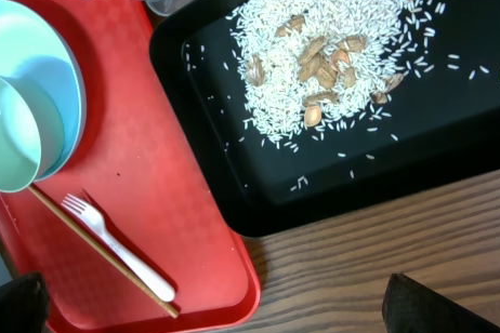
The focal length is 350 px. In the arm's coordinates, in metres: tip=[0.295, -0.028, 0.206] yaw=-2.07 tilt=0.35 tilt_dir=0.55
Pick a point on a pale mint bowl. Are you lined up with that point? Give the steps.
Pale mint bowl: at (5, 122)
Going straight down, the gripper lands at: (295, 142)
Offset right in the picture ≈ -0.315 m
Offset up in the picture ≈ 0.000 m
Picture right, in the arm's axes = (cos(yaw), sin(yaw)) = (cos(-2.07), sin(-2.07)) = (-0.479, -0.878)
Picture up, in the arm's axes = (-sin(yaw), cos(yaw)) = (0.878, -0.479)
Move = offset right · picture right + offset up · picture up = -0.315 · (-0.479, -0.878) + 0.000 · (0.878, -0.479) = (0.151, 0.277) m
Goal = tip + move = (0.295, -0.028) + (0.151, 0.277) = (0.446, 0.249) m
Length of the move = √(0.151² + 0.277²) = 0.315 m
Lined up (within 0.02 m)? 0.315 ≥ 0.02, so no
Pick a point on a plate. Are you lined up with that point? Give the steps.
Plate: at (5, 43)
Going straight down, the gripper lands at: (295, 142)
Offset right in the picture ≈ -0.298 m
Offset up in the picture ≈ 0.083 m
Picture right, in the arm's axes = (cos(yaw), sin(yaw)) = (cos(-2.07), sin(-2.07)) = (-0.479, -0.878)
Picture up, in the arm's axes = (-sin(yaw), cos(yaw)) = (0.878, -0.479)
Move = offset right · picture right + offset up · picture up = -0.298 · (-0.479, -0.878) + 0.083 · (0.878, -0.479) = (0.216, 0.222) m
Goal = tip + move = (0.295, -0.028) + (0.216, 0.222) = (0.511, 0.194) m
Length of the move = √(0.216² + 0.222²) = 0.310 m
Lined up (within 0.02 m)? 0.310 ≥ 0.02, so no
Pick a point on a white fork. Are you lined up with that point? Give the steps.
White fork: at (82, 210)
Going straight down, the gripper lands at: (295, 142)
Offset right in the picture ≈ -0.222 m
Offset up in the picture ≈ -0.092 m
Picture right, in the arm's axes = (cos(yaw), sin(yaw)) = (cos(-2.07), sin(-2.07)) = (-0.479, -0.878)
Picture up, in the arm's axes = (-sin(yaw), cos(yaw)) = (0.878, -0.479)
Move = offset right · picture right + offset up · picture up = -0.222 · (-0.479, -0.878) + (-0.092) · (0.878, -0.479) = (0.026, 0.239) m
Goal = tip + move = (0.295, -0.028) + (0.026, 0.239) = (0.321, 0.211) m
Length of the move = √(0.026² + 0.239²) = 0.240 m
Lined up (within 0.02 m)? 0.240 ≥ 0.02, so no
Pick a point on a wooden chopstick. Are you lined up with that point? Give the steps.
Wooden chopstick: at (128, 275)
Going straight down, the gripper lands at: (295, 142)
Offset right in the picture ≈ -0.169 m
Offset up in the picture ≈ -0.160 m
Picture right, in the arm's axes = (cos(yaw), sin(yaw)) = (cos(-2.07), sin(-2.07)) = (-0.479, -0.878)
Picture up, in the arm's axes = (-sin(yaw), cos(yaw)) = (0.878, -0.479)
Move = offset right · picture right + offset up · picture up = -0.169 · (-0.479, -0.878) + (-0.160) · (0.878, -0.479) = (-0.060, 0.225) m
Goal = tip + move = (0.295, -0.028) + (-0.060, 0.225) = (0.235, 0.197) m
Length of the move = √((-0.060)² + 0.225²) = 0.233 m
Lined up (within 0.02 m)? 0.233 ≥ 0.02, so no
